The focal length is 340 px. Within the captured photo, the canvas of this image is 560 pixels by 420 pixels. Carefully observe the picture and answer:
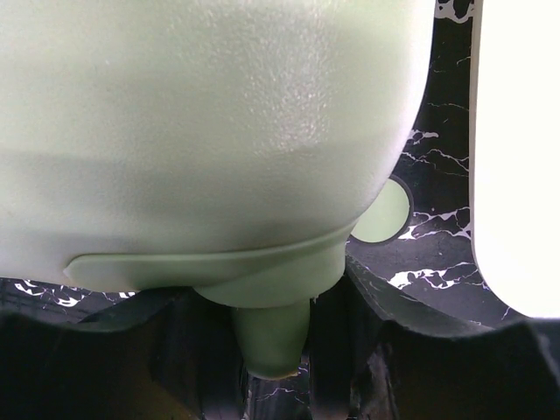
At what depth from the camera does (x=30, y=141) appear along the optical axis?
6.8 cm

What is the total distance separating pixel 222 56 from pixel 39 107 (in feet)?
0.12

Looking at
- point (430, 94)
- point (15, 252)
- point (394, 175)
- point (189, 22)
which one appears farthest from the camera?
point (394, 175)

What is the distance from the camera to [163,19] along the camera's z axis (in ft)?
0.20

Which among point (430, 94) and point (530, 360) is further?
point (430, 94)

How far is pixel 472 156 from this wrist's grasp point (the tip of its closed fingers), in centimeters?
13.0

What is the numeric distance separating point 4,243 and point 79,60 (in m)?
0.05

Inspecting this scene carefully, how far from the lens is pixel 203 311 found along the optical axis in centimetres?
10.8

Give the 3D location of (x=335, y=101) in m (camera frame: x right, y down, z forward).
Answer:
(0.012, -0.024, 0.073)

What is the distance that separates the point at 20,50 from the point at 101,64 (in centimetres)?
1.5

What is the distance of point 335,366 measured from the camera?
0.11m

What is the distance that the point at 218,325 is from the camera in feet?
0.36

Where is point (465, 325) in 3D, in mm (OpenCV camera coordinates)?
(38, 23, 69)

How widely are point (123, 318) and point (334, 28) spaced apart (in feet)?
0.24

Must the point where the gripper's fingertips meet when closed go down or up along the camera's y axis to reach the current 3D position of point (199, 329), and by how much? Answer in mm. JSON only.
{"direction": "down", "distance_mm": 18}

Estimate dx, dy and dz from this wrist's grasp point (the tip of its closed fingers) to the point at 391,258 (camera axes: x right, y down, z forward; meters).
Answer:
(0.097, 0.020, 0.145)

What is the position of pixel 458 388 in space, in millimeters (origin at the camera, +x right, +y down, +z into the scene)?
(27, 27, 52)

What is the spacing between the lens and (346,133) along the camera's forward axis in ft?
0.25

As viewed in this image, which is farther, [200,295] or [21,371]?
[200,295]

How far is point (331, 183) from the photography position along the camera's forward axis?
8.1 centimetres

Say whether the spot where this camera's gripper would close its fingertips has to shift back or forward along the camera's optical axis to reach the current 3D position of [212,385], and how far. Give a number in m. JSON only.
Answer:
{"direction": "back", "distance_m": 0.040}

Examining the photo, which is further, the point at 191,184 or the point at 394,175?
the point at 394,175

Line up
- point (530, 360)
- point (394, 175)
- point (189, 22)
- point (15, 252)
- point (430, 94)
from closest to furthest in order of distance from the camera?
point (530, 360), point (189, 22), point (15, 252), point (430, 94), point (394, 175)

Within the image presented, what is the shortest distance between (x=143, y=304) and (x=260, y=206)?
0.127 ft

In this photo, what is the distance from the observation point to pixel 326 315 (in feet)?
0.36

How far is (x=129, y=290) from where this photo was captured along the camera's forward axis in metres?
0.10
